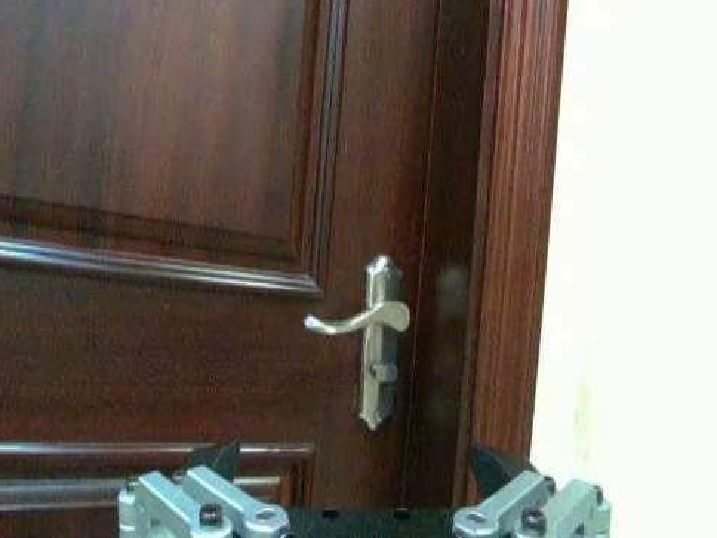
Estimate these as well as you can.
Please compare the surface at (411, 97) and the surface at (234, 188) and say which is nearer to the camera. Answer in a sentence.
The surface at (234, 188) is closer to the camera.
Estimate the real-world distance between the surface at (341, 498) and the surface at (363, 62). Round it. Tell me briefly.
Roughly 0.37 metres.
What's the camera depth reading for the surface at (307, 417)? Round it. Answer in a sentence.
That's 0.51 metres.
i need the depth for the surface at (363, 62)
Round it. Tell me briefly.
0.53 metres.
